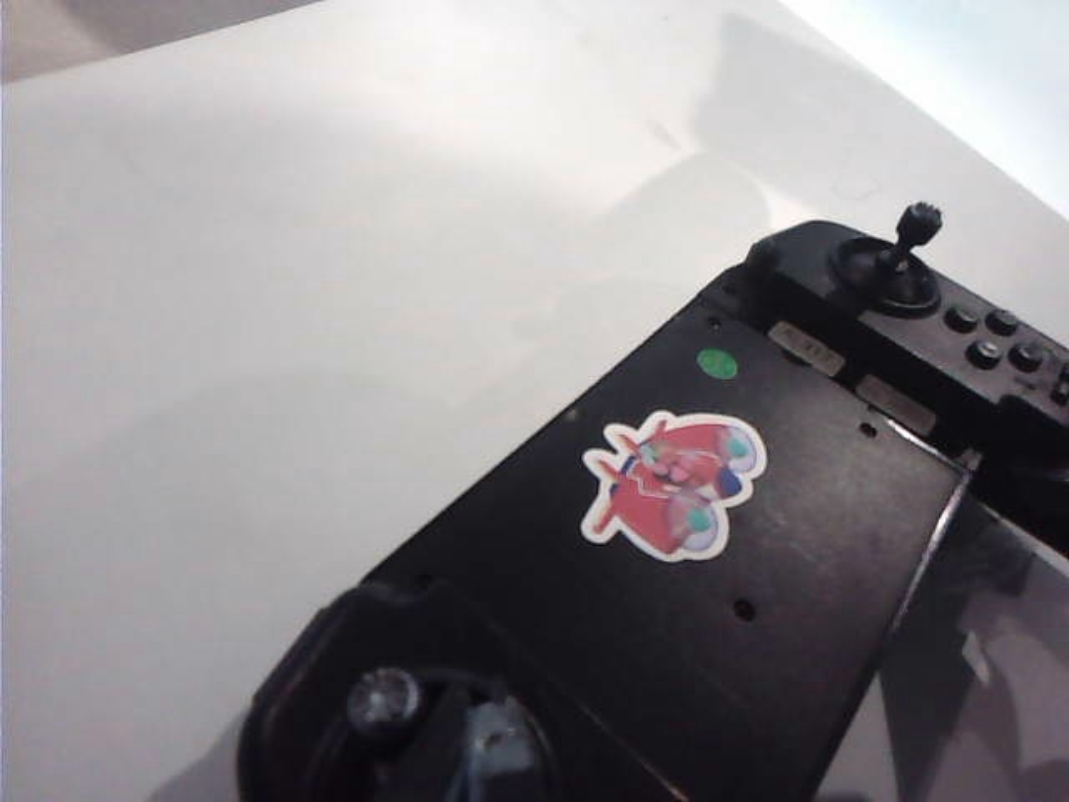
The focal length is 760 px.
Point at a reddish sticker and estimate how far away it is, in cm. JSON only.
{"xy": [673, 472], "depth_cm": 16.2}
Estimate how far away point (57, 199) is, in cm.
18.2
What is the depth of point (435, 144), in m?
0.239
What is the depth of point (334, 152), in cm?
22.2
